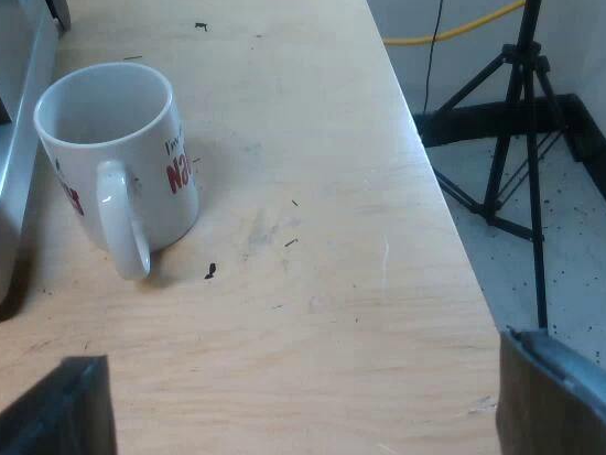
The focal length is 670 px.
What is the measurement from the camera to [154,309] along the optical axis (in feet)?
1.360

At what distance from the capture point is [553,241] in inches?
56.97

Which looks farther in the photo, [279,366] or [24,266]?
[24,266]

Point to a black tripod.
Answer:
(530, 127)

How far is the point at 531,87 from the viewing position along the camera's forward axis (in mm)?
1212

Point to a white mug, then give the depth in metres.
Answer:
(117, 166), 0.381 metres

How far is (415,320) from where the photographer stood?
0.399 metres

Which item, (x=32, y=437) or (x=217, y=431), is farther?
(x=217, y=431)

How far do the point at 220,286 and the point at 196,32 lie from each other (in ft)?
1.002

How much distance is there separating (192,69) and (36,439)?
0.540m

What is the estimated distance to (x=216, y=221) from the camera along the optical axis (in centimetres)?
46.3

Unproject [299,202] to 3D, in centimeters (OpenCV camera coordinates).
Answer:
(-0.3, -1.8, 47.2)

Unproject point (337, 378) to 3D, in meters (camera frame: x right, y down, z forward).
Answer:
(0.019, 0.084, 0.375)

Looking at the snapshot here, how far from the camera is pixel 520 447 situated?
0.102 m

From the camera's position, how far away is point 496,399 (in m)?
0.361

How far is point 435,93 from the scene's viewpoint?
1.330 metres

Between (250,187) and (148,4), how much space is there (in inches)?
11.39

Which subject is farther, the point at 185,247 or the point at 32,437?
the point at 185,247

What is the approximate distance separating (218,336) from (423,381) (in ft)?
0.398
